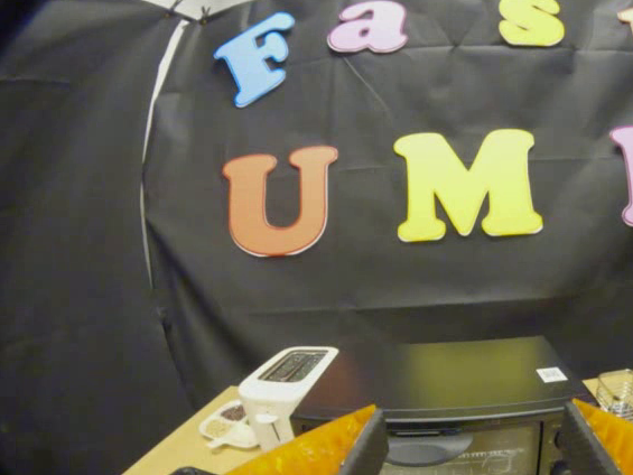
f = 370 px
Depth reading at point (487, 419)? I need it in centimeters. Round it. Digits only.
27
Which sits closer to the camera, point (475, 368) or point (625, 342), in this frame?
point (475, 368)
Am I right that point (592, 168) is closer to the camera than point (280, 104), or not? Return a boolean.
true
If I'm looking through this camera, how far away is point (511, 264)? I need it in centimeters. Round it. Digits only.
74
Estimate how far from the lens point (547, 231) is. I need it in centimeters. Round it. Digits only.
73
